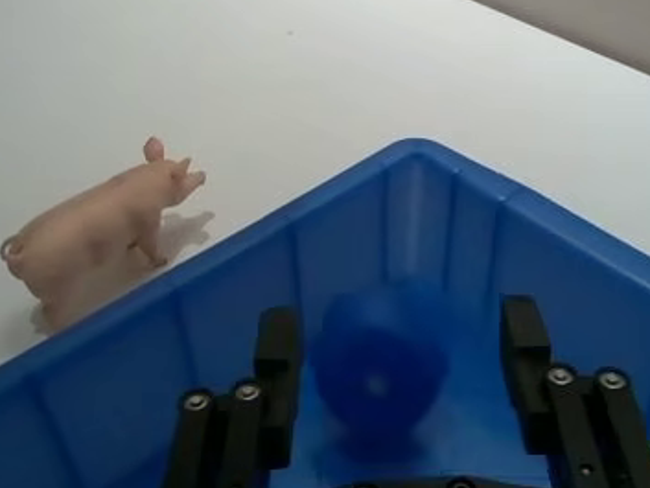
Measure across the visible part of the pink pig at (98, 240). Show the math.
Real size ~ 8.7 cm
Edges: (30, 288), (199, 172)
Apparent size = sqrt((199 - 30)**2 + (288 - 172)**2) = 205 px
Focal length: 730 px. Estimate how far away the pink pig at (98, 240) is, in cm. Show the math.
Depth = focal length * real size / apparent size = 730 * 8.7 / 205 = 31.0 cm
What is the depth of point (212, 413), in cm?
14.1
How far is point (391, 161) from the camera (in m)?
0.29
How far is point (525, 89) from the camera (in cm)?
46.4
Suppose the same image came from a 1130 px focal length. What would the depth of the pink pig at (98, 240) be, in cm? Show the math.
Depth = focal length * real size / apparent size = 1130 * 8.7 / 205 = 48.0 cm
